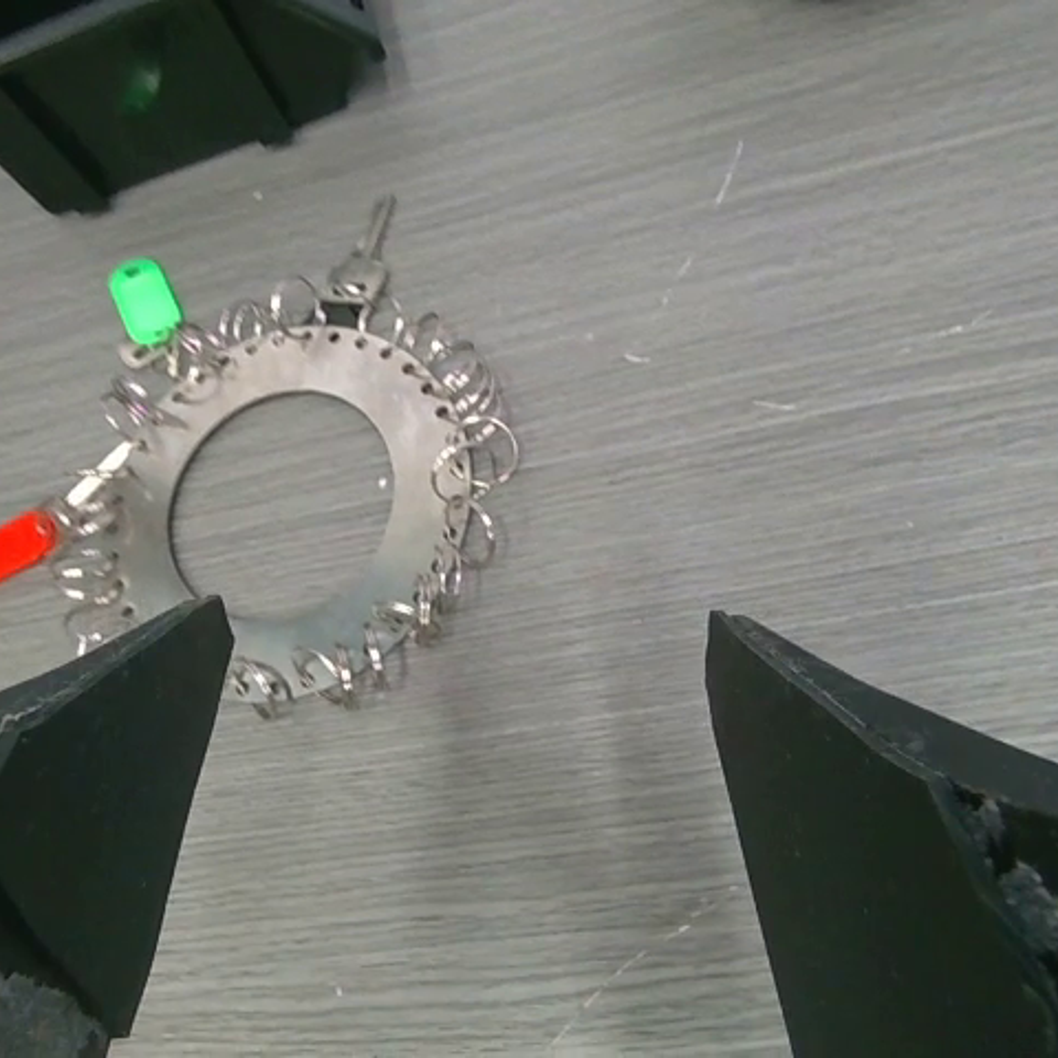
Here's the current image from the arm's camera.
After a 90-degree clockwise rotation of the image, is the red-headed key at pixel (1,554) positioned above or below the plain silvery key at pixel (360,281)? above
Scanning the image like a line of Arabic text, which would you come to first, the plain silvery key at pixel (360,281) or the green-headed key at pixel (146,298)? the plain silvery key
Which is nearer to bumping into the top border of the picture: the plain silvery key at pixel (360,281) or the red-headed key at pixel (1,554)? the plain silvery key
